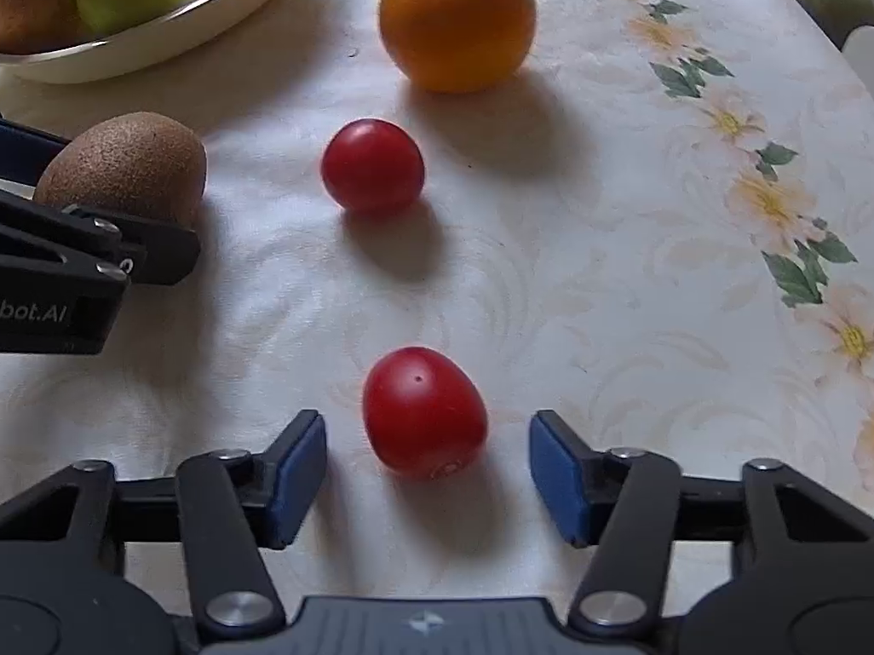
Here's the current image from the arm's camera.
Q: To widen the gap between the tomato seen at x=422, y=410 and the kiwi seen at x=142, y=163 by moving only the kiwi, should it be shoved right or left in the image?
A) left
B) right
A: A) left
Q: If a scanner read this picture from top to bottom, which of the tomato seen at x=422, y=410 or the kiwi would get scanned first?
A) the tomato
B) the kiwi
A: B) the kiwi
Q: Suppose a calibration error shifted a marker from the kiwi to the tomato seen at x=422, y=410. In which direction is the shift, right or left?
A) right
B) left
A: A) right
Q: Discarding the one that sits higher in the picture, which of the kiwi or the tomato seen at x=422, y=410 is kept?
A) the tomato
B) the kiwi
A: A) the tomato
